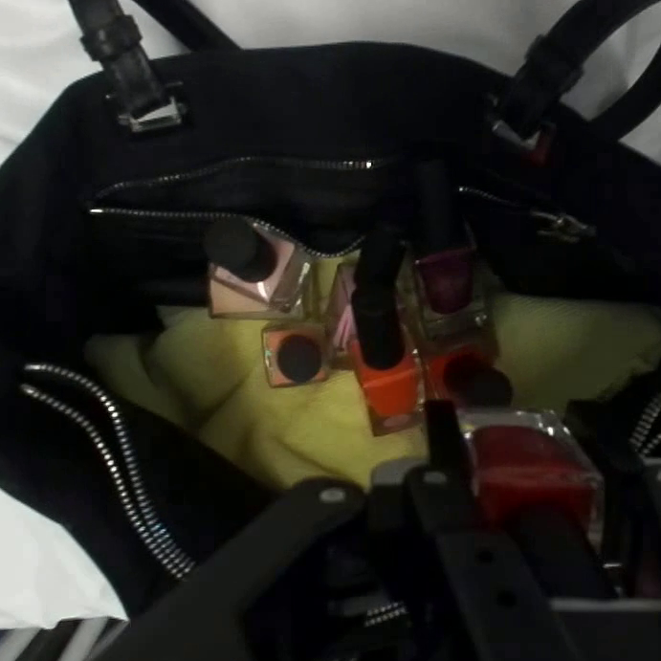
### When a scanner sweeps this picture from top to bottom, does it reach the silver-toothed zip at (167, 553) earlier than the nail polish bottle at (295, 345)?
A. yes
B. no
B. no

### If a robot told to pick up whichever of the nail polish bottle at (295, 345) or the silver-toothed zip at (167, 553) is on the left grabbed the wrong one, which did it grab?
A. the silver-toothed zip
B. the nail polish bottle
B. the nail polish bottle

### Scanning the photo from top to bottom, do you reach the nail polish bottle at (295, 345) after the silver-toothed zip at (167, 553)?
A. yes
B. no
B. no

